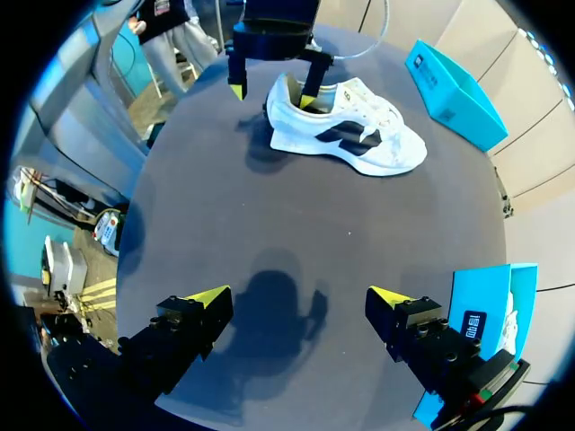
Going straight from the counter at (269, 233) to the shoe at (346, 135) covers 0.179 meters.
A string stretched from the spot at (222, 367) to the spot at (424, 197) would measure 0.462 meters.
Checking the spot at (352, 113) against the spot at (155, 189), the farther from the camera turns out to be the spot at (155, 189).
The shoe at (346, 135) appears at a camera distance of 0.245 meters.
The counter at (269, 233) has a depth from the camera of 0.264 meters.
